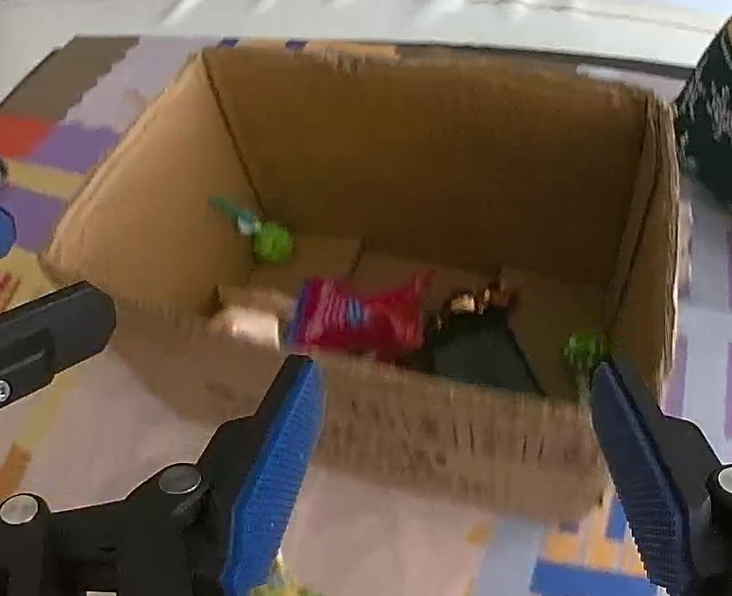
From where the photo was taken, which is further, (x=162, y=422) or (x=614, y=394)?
(x=162, y=422)

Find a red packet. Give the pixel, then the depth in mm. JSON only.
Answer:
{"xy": [360, 315], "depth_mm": 291}

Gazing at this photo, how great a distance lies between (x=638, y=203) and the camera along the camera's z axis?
232 mm

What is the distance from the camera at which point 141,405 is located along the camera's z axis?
340 millimetres

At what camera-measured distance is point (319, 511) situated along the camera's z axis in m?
0.29

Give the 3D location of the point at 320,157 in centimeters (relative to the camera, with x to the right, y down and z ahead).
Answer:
(-2.6, -7.5, 30.9)

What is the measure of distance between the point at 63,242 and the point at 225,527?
18.4cm

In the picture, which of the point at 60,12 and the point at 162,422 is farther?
the point at 60,12

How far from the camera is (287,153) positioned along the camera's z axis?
31.6 cm

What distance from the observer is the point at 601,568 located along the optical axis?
0.797 ft

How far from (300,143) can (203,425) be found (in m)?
0.17

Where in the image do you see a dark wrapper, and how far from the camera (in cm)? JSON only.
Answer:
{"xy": [483, 344], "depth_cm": 29.8}

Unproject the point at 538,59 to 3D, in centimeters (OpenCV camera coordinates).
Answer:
(15.1, -21.1, 47.0)

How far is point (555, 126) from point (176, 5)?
2.030 ft

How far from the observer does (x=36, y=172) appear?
1.649 ft

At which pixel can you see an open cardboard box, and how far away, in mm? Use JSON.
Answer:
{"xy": [412, 145], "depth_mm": 277}

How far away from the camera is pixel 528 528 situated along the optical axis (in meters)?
0.26

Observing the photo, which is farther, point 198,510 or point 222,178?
point 222,178

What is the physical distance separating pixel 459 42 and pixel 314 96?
0.29 meters

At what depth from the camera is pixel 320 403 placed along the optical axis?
123 millimetres
